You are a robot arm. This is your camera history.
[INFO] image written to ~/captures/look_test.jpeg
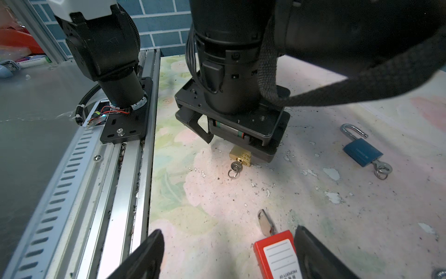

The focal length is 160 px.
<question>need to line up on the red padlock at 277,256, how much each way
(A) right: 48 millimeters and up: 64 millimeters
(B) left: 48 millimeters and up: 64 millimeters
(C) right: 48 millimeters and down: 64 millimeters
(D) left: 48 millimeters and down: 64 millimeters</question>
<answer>(C) right: 48 millimeters and down: 64 millimeters</answer>
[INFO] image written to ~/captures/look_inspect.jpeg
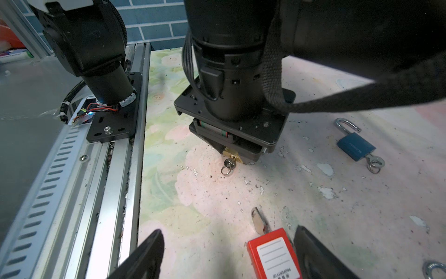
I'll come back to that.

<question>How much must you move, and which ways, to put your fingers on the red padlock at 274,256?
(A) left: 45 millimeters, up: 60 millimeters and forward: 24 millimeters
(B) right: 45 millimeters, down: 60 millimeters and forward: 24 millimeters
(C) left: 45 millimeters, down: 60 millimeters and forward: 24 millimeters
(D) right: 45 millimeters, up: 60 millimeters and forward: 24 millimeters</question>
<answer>(B) right: 45 millimeters, down: 60 millimeters and forward: 24 millimeters</answer>
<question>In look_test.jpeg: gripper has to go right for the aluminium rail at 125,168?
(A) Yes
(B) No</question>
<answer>(B) No</answer>
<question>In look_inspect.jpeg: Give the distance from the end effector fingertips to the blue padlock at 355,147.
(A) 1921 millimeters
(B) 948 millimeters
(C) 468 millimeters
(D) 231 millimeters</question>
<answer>(D) 231 millimeters</answer>
